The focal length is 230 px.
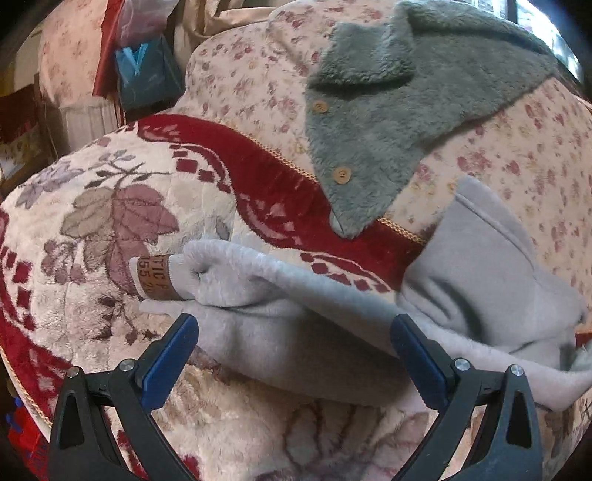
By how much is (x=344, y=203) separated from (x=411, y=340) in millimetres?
259

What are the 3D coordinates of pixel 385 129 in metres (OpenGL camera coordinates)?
(0.128, 0.168, -0.270)

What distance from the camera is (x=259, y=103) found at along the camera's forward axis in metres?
0.363

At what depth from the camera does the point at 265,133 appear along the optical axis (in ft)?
1.200

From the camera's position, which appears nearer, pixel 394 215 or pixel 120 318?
pixel 120 318

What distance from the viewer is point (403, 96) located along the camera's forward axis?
0.249 metres

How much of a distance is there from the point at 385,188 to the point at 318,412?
0.287 metres

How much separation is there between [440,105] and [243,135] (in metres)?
0.336

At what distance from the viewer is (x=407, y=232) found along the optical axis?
31.6 centimetres

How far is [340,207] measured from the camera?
32.1 cm

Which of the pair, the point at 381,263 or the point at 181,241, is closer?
the point at 181,241

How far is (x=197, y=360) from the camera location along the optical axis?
0.579 feet

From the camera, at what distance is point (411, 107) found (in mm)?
245

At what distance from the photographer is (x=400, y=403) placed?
5.47 inches

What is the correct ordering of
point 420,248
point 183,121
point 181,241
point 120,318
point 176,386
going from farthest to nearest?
1. point 183,121
2. point 420,248
3. point 181,241
4. point 120,318
5. point 176,386

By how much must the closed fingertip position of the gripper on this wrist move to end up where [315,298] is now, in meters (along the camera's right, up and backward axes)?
(0.012, 0.007, 0.007)

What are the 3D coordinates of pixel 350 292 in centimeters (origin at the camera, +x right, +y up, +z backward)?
(3.1, -2.4, -12.2)

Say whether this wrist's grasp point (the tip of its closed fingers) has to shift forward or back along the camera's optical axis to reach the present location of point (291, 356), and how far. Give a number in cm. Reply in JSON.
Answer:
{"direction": "forward", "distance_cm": 2.9}

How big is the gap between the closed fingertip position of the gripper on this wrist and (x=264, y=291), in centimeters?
2.9

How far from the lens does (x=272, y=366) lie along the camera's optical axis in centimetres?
15.8

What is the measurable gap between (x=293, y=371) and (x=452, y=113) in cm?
38.4

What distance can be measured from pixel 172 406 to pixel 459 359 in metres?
0.202

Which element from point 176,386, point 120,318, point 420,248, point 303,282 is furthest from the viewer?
point 420,248

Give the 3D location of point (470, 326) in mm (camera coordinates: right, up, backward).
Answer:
(180, -80, -170)

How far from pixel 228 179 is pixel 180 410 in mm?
298

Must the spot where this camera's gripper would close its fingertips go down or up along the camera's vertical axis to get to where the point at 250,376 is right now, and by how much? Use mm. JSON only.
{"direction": "down", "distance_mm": 71}

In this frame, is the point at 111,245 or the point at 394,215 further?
the point at 394,215
